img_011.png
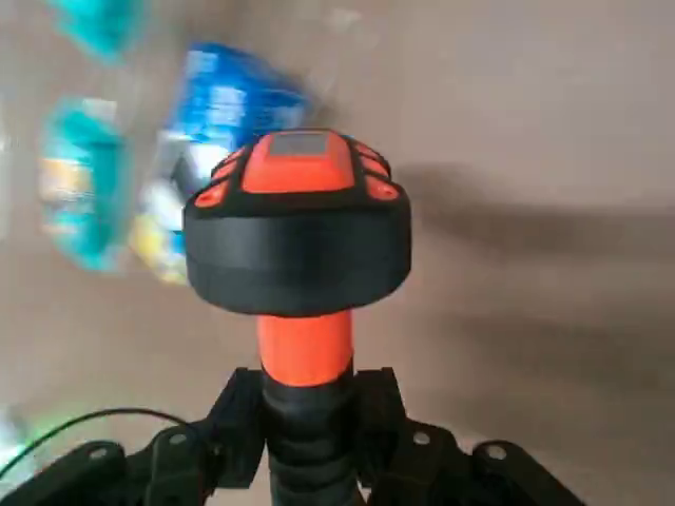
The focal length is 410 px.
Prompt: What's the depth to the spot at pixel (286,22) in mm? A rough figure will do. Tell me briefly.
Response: That's 319 millimeters.

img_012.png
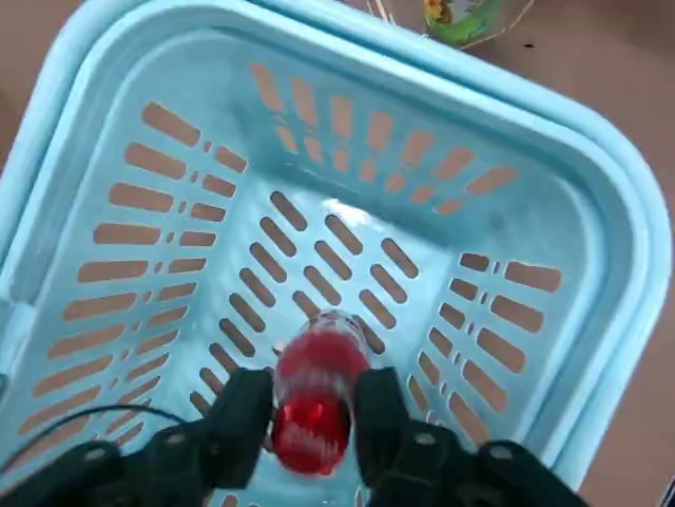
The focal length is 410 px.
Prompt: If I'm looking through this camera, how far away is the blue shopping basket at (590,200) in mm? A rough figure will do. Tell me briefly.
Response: I'd say 147 millimeters.

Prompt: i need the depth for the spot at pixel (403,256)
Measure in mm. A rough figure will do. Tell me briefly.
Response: The depth is 317 millimeters.

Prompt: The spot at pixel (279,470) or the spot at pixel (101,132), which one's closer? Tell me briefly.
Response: Pretty sure it's the spot at pixel (101,132).

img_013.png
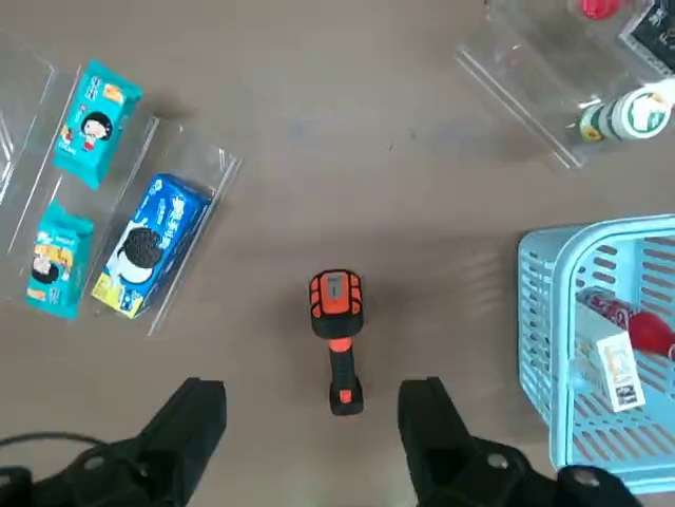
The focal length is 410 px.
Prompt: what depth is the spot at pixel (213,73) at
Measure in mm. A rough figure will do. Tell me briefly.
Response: The spot at pixel (213,73) sits about 533 millimeters away.

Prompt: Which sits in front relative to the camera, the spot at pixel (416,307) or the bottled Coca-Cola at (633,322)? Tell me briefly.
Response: The bottled Coca-Cola at (633,322) is nearer the lens.

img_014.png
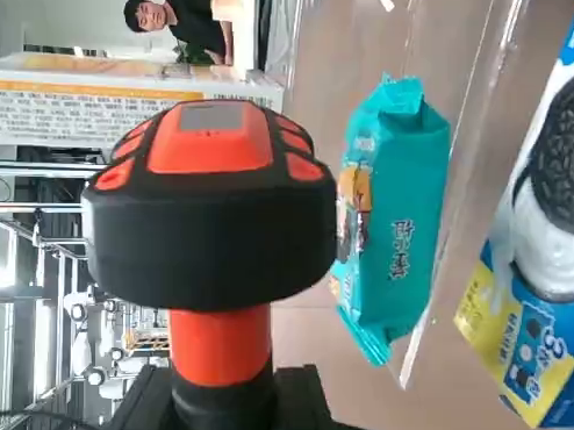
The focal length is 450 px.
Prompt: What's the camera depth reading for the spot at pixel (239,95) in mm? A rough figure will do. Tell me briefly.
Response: Maybe 234 millimeters.

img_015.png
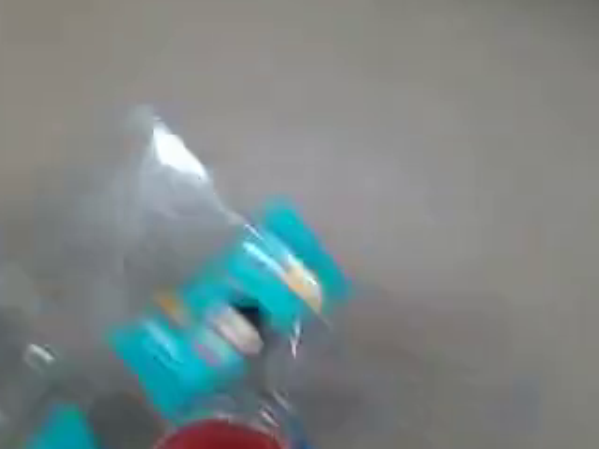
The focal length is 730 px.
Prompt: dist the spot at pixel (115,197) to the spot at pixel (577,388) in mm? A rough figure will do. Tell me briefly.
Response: That's roughly 346 millimeters.

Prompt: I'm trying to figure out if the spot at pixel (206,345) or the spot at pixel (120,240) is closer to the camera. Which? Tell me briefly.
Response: It's the spot at pixel (206,345).

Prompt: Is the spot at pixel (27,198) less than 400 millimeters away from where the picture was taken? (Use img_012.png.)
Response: yes

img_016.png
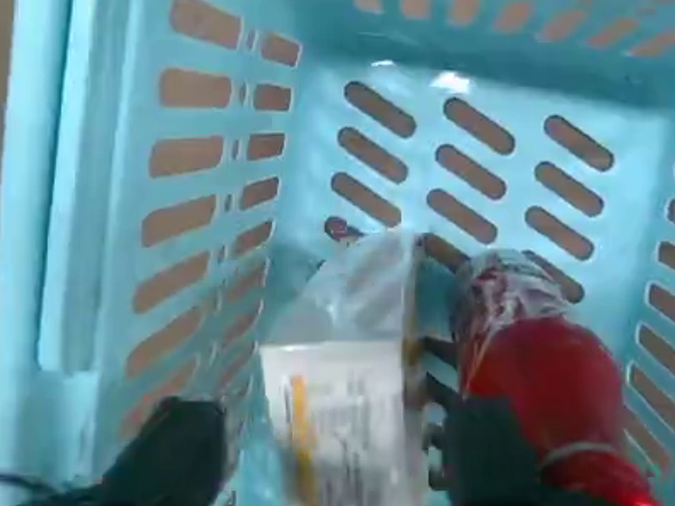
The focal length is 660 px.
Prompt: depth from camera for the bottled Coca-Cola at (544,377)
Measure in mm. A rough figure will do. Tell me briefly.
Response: 185 millimeters or so.

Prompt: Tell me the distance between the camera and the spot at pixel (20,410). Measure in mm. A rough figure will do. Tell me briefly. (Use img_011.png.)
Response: About 727 millimeters from the camera.

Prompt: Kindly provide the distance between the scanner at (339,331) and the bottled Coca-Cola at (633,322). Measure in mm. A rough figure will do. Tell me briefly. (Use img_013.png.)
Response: roughly 363 millimeters

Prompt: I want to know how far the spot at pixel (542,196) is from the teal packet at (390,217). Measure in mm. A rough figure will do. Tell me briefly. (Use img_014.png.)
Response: Around 55 millimeters.

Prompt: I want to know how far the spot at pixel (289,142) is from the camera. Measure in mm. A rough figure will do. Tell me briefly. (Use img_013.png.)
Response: The camera is 553 millimeters from the spot at pixel (289,142).

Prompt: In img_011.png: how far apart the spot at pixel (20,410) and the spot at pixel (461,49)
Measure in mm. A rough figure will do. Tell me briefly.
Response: About 901 millimeters apart.

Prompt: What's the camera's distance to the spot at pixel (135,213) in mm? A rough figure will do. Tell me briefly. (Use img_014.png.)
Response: Looks like 81 millimeters.

